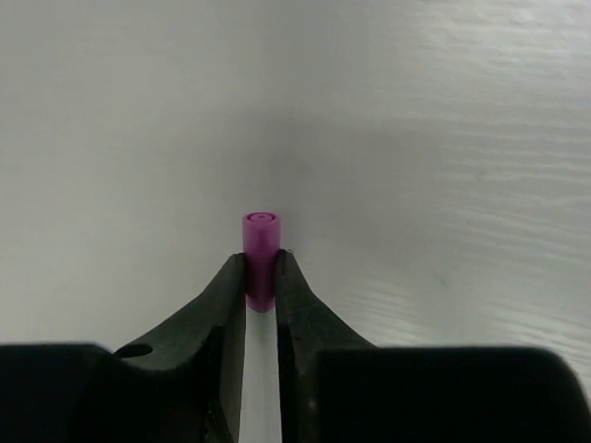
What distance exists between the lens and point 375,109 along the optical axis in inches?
6.72

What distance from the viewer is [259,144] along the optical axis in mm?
184

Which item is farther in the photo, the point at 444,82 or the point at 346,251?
the point at 346,251

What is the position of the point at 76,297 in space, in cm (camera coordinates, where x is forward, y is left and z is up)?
(22.5, 11.1, -3.9)

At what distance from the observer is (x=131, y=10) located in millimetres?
185

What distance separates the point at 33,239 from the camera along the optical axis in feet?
0.734

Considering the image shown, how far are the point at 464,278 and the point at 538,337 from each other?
0.116 ft

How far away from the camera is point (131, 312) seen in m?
0.218

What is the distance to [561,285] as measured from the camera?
0.554ft

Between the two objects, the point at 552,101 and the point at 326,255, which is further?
the point at 326,255

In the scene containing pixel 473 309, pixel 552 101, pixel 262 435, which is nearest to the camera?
pixel 552 101

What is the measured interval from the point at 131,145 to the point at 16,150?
0.066 m

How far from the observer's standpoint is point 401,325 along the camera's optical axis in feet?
0.611

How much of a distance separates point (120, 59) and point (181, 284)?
10.4cm

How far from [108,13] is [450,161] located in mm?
155

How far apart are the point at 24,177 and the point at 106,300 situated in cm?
7.4

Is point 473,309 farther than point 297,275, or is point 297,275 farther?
point 473,309

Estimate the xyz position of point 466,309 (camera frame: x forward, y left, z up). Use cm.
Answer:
(17.9, -6.7, -3.4)

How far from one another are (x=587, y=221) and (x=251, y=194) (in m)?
0.126

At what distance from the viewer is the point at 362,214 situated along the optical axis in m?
0.180

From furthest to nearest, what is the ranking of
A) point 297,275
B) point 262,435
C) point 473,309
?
point 262,435
point 473,309
point 297,275

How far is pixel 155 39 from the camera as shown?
185 millimetres

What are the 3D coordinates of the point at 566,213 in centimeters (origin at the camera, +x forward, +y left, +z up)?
(16.3, -9.7, 0.3)
